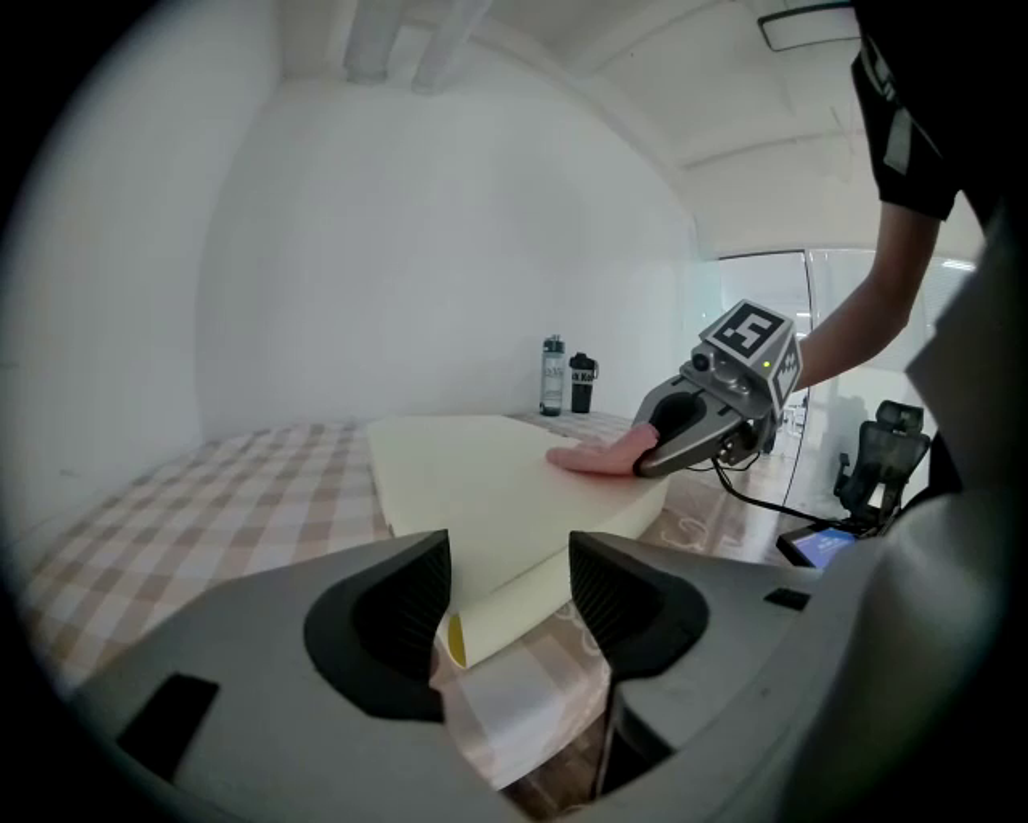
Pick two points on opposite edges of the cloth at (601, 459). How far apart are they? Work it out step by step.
True size ≈ 8.4 cm
Opposite edges: (564, 470), (655, 444)
Size in pixels = √((655 − 564)² + (470 − 444)²) = 95 px
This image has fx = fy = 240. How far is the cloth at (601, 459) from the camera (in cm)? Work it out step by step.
Distance = focal length × true size / size in pixels = 240 × 8.4 / 95 = 21.2 cm
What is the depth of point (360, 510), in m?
0.229
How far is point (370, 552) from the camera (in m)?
0.066
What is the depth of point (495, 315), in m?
0.731
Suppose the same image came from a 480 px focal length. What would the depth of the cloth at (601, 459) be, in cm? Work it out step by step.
Distance = focal length × true size / size in pixels = 480 × 8.4 / 95 = 42.4 cm
